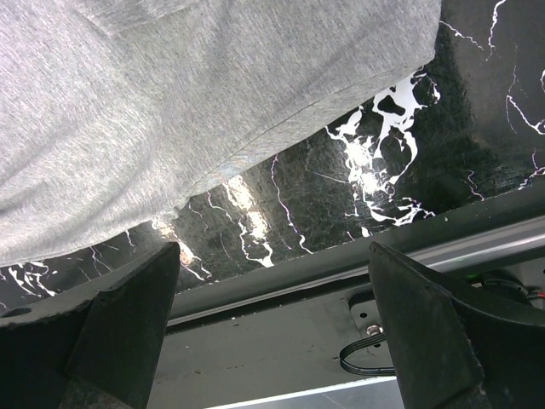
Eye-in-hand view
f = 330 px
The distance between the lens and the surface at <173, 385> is 0.37 m.
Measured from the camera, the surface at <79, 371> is 0.08 m away.
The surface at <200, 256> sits 0.29 m from the camera.
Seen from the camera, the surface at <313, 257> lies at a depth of 0.27 m.
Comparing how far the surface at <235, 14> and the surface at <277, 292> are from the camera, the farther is the surface at <277, 292>.
